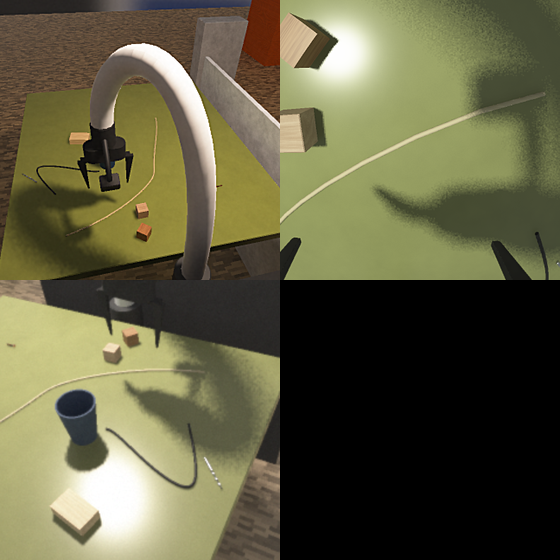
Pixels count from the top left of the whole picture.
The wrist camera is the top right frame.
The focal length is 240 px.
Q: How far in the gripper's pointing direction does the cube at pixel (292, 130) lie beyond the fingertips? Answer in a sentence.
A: I'd say 2.8 inches.
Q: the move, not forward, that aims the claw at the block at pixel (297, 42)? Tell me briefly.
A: About 2.8 inches left and 4.3 inches up.
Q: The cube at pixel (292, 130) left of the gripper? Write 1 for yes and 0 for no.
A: 1
